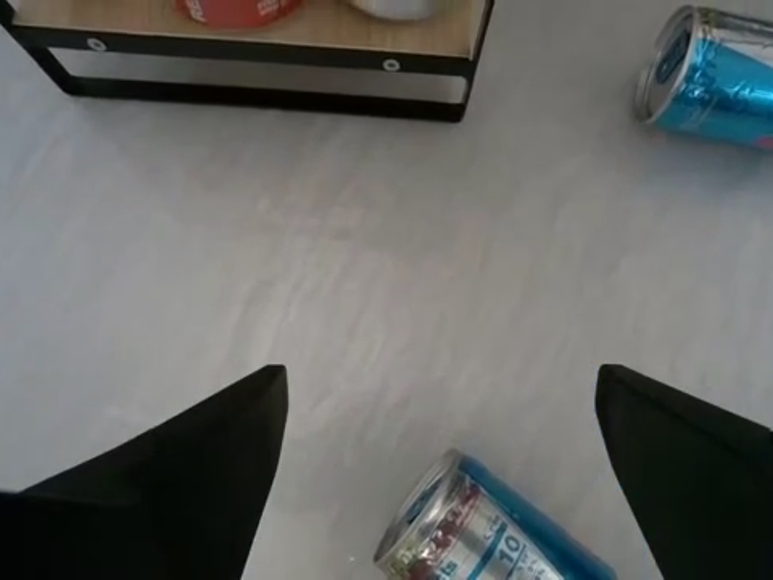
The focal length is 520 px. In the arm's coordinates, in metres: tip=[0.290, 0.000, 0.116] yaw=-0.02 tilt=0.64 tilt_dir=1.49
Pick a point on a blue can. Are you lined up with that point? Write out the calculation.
Blue can: at (469, 534)
Spot straight below the gripper: (402, 419)
Offset right in the image ≈ 0.019 m
Offset up in the image ≈ -0.040 m
Image right, in the arm's axes = (cos(yaw), sin(yaw)) = (cos(-0.02), sin(-0.02)) = (1.000, -0.020)
Image up, in the arm's axes = (-sin(yaw), cos(yaw)) = (0.020, 1.000)
Move = offset right × image right + offset up × image up = 0.019 × (1.000, -0.020) + (-0.040) × (0.020, 1.000) = (0.018, -0.040) m
Target = tip + move = (0.290, 0.000) + (0.018, -0.040) = (0.308, -0.040) m
Distance to move = √(0.018² + (-0.040)²) = 0.044 m
Lined up (within 0.02 m)? 0.044 ≥ 0.02, so no
